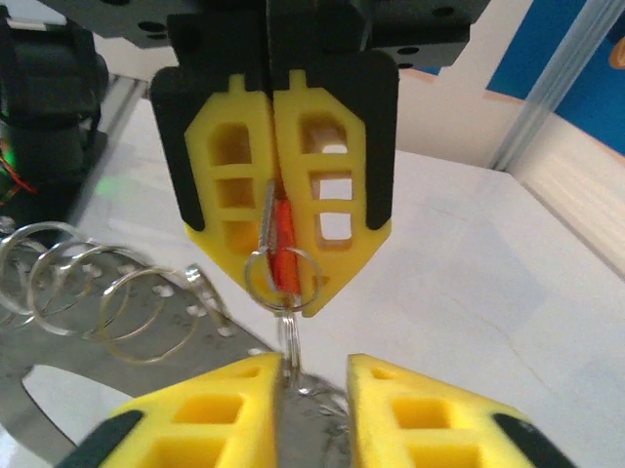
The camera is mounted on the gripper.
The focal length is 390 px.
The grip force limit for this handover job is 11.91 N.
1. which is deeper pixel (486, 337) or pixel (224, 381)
pixel (486, 337)
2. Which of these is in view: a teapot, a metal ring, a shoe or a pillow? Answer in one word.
Ring
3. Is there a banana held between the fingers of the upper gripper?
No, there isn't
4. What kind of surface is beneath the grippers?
A smooth white surface
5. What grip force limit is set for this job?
11.91 N
